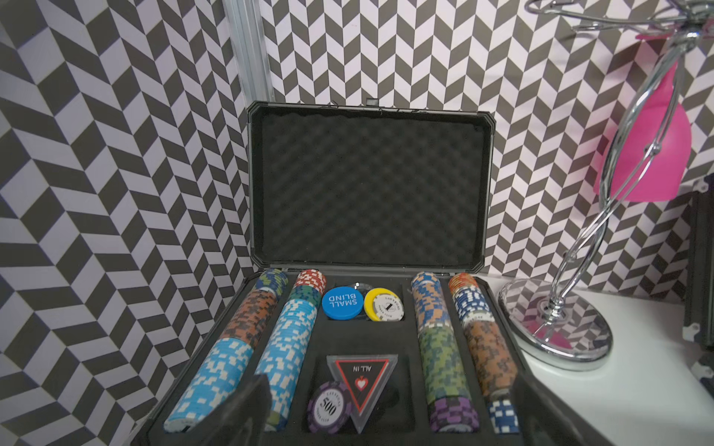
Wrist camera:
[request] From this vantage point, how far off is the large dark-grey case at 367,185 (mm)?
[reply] I'd estimate 377 mm.
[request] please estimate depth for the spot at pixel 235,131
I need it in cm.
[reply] Approximately 39.0 cm.
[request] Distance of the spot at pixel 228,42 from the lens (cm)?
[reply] It's about 36.3 cm away.
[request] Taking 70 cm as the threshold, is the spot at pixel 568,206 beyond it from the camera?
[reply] No.
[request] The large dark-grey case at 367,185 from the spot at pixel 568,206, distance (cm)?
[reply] My estimate is 33.1 cm.
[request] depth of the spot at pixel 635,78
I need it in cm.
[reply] Its depth is about 32.4 cm.
